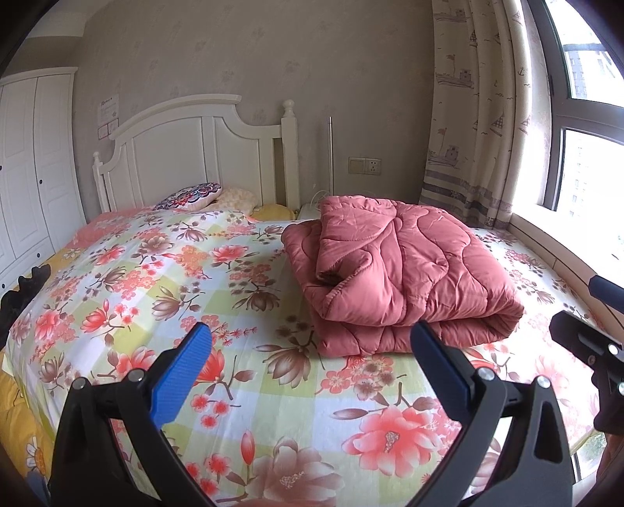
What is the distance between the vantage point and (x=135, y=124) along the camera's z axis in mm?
1055

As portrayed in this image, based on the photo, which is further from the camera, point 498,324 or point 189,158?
point 189,158

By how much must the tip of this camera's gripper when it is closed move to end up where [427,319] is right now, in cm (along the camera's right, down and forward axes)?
(11.1, 2.5, 7.5)

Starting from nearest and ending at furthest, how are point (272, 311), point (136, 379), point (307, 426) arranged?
point (136, 379) → point (307, 426) → point (272, 311)

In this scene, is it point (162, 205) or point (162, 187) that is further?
point (162, 187)

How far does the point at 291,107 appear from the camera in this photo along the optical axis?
40.56 inches

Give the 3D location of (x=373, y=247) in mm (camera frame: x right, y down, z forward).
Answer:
(65, -9, 248)

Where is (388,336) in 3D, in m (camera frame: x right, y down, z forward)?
(0.083, 0.085, 0.237)

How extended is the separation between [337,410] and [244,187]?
1.233 meters

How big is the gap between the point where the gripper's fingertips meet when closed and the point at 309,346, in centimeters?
15.8

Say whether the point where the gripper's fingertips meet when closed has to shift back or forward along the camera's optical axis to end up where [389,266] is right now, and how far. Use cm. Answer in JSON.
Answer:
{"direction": "forward", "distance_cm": 10.3}

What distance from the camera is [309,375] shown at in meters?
0.235

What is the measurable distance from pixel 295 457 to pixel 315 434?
0.029m

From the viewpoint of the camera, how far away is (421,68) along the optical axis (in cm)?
88.9

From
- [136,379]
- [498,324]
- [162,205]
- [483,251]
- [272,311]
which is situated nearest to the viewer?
[136,379]

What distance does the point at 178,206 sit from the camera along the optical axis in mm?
915

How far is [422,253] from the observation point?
0.252 metres

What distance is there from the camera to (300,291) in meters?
0.366

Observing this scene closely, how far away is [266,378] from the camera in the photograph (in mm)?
231

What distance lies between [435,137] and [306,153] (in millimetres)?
649

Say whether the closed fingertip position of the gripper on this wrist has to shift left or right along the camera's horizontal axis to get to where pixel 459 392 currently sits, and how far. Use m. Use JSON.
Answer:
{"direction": "right", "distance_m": 0.051}

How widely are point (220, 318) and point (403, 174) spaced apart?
120.3 centimetres

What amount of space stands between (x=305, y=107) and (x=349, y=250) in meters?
1.111

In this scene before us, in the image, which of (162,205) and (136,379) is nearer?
(136,379)

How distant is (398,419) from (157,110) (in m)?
1.658

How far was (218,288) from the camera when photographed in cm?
37.8

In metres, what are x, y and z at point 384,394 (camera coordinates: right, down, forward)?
(0.074, 0.139, 0.206)
